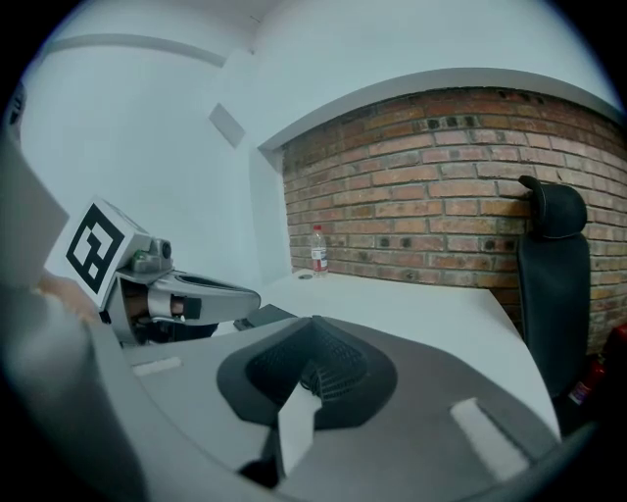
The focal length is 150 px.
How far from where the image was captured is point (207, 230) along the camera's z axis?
0.62 metres

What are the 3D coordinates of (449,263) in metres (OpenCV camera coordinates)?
(0.450, 0.059, 0.388)

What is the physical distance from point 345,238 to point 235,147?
30.18 inches

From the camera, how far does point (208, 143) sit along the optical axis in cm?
57.7

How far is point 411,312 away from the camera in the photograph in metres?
0.32

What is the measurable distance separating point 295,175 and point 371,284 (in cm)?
63.4

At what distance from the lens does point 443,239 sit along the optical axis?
39.4 centimetres

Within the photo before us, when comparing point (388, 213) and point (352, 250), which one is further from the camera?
point (352, 250)

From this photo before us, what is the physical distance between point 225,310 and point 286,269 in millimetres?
727

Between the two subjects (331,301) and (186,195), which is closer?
(331,301)

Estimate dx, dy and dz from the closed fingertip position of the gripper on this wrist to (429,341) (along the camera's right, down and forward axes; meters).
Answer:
(0.236, 0.136, 0.110)

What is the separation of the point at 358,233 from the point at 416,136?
42.1 centimetres

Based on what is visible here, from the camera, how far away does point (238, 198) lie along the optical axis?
713 mm

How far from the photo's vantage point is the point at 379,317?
1.077 ft

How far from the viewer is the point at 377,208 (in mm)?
516

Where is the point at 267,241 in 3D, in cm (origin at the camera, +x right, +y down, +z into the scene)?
(-22.9, -1.9, 74.0)

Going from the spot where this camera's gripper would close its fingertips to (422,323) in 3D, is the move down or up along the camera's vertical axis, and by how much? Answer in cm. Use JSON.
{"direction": "down", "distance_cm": 12.6}

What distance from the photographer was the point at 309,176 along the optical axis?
681 millimetres

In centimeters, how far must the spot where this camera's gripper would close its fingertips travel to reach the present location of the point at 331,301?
35.6

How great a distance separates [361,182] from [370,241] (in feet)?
0.76

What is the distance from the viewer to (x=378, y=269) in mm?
547

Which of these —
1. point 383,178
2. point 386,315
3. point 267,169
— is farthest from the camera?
point 267,169

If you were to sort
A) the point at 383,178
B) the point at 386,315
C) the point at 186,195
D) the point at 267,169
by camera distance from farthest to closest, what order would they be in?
the point at 267,169 → the point at 186,195 → the point at 383,178 → the point at 386,315

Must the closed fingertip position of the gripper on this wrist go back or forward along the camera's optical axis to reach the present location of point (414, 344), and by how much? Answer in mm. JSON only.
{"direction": "back", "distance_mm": 46}

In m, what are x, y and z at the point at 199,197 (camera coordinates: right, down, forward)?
(-0.532, -0.224, 0.581)

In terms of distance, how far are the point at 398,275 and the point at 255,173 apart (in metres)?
0.78

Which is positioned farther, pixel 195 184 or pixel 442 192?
pixel 195 184
